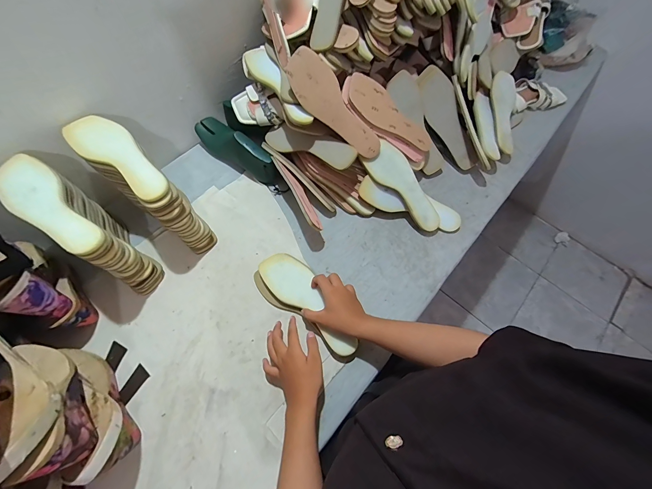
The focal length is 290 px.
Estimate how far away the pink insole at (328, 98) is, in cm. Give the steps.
Endpoints: (295, 51), (370, 159)
Real size: about 26.7 cm
Size in the image = sqrt((370 - 295)^2 + (159 - 51)^2) = 131 px
Distance from the camera = focal length * real size / size in the image = 290 * 26.7 / 131 = 59.1 cm
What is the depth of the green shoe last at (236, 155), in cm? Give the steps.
Endpoints: (194, 128), (279, 175)
Real size: about 23.6 cm
Size in the image = sqrt((279 - 194)^2 + (175 - 128)^2) = 97 px
Distance from the camera = focal length * real size / size in the image = 290 * 23.6 / 97 = 70.6 cm
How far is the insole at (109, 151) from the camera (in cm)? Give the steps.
Endpoints: (71, 122), (168, 191)
Real size: about 20.5 cm
Size in the image = sqrt((168 - 71)^2 + (191 - 122)^2) = 119 px
Distance from the camera = focal length * real size / size in the image = 290 * 20.5 / 119 = 50.0 cm
